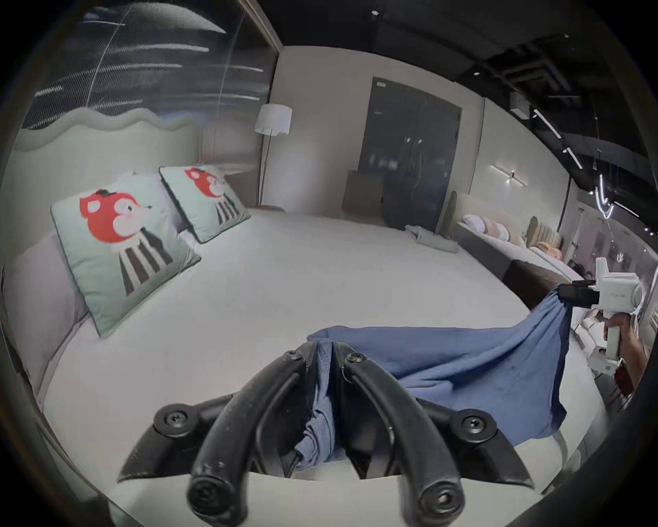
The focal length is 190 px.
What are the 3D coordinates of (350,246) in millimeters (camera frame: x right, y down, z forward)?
(94, -74, 870)

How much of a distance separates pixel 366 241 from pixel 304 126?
7.256 ft

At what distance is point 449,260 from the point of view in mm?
910

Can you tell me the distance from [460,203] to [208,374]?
10.823ft

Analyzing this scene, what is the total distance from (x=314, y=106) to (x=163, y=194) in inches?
94.51

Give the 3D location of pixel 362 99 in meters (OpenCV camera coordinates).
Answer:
(0.450, -2.240, 2.036)

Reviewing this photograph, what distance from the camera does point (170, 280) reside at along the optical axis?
45.1cm

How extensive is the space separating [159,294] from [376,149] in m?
2.816

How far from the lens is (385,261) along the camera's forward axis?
78.2 centimetres

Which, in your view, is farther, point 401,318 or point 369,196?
point 369,196

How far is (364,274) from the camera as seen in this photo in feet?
2.153

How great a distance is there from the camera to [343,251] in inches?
31.87

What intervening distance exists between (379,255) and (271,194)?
2.268m

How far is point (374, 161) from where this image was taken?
8.048 feet

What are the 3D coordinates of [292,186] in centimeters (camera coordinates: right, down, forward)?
(-51.4, -107.8, 256.8)

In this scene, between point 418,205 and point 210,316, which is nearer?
point 210,316

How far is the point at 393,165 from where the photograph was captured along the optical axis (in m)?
2.471

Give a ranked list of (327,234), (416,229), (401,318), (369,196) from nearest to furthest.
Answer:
(401,318)
(327,234)
(416,229)
(369,196)

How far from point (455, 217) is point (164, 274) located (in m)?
3.268

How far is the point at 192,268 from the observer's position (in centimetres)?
52.7

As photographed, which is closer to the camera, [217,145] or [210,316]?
[210,316]

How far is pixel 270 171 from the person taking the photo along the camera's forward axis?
2452 millimetres

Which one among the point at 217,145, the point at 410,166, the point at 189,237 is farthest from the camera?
the point at 410,166
